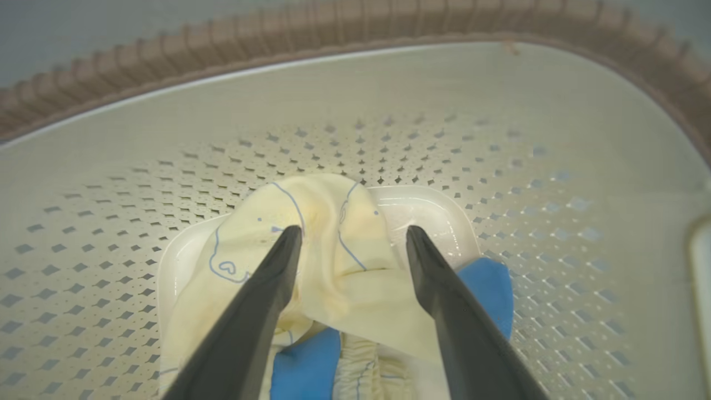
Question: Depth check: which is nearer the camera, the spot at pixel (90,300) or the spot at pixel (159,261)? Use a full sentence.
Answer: Looking at the spot at pixel (90,300) and the spot at pixel (159,261), the camera sits closer to the spot at pixel (90,300).

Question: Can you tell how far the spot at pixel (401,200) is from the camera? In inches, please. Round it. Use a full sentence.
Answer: The photo places the spot at pixel (401,200) at a depth of 7 in.

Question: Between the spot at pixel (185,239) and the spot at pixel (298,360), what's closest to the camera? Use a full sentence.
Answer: Between the spot at pixel (185,239) and the spot at pixel (298,360), the one that comes first in depth is the spot at pixel (298,360).

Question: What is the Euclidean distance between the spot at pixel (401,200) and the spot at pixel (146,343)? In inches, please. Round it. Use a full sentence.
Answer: The real-world distance between the spot at pixel (401,200) and the spot at pixel (146,343) is approximately 8 in.

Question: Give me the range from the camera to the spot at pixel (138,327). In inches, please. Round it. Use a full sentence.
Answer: The estimated depth of the spot at pixel (138,327) from the camera is 7 in.

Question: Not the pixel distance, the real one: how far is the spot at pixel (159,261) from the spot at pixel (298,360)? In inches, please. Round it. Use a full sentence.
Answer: Going straight from the spot at pixel (159,261) to the spot at pixel (298,360) covers 5 in.

